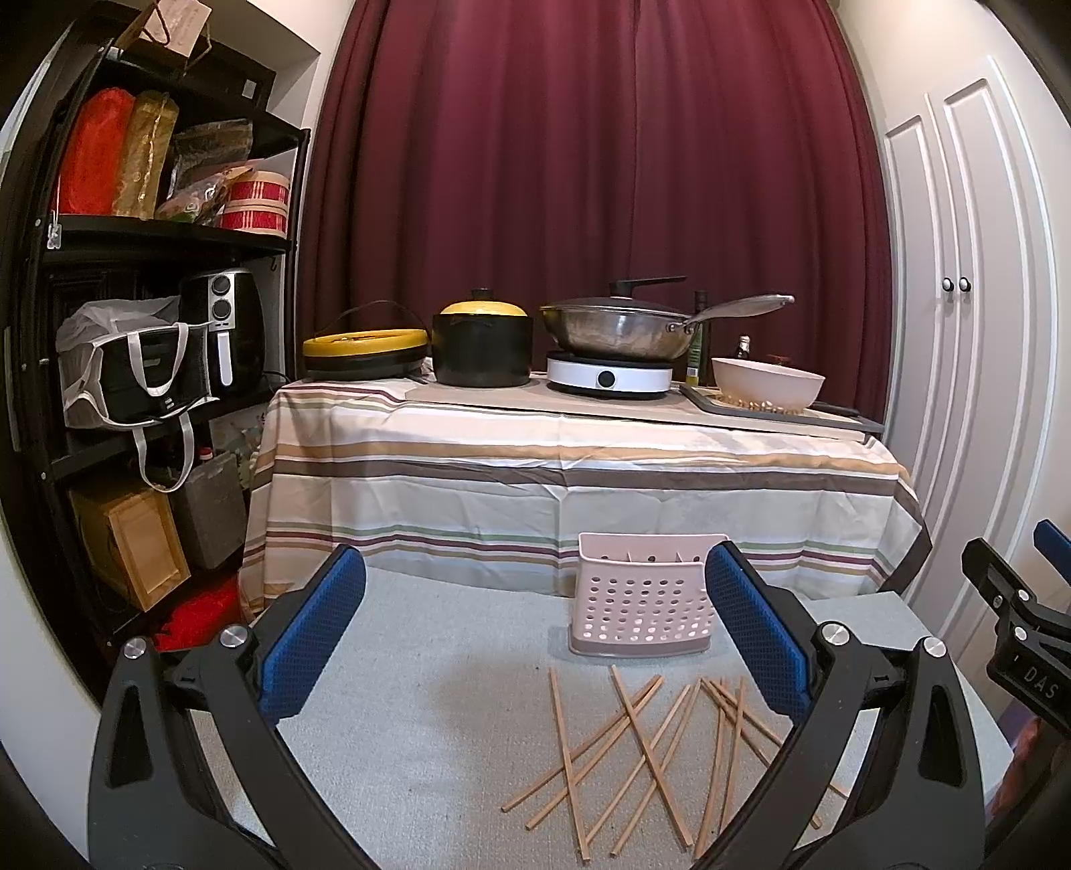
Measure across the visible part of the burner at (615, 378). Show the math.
Physical size ≈ 23.4 cm
Edges: (548, 371), (670, 384)
Apparent size = √((670 - 548)² + (384 - 371)²) = 123 px
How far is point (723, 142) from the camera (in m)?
0.875
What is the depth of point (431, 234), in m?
1.045
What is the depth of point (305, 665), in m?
0.073
